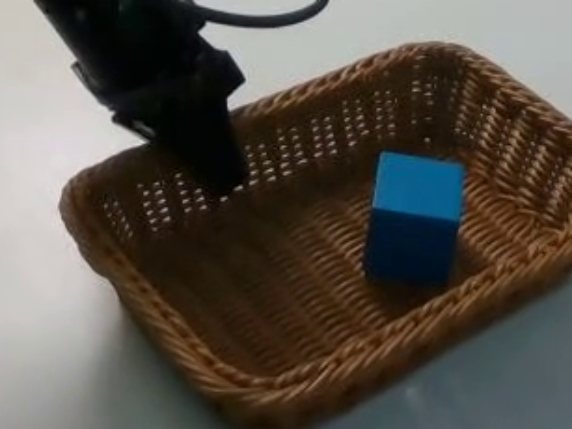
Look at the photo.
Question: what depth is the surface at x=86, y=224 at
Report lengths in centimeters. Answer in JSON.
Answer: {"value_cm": 59.5}

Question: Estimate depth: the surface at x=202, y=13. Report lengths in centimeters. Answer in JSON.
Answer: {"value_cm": 58.0}

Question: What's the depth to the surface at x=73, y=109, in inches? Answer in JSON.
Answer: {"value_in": 30.4}

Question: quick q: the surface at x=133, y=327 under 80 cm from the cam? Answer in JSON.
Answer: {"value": true}

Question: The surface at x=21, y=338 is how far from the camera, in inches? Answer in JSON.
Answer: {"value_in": 24.4}

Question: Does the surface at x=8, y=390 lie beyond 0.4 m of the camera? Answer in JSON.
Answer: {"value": true}

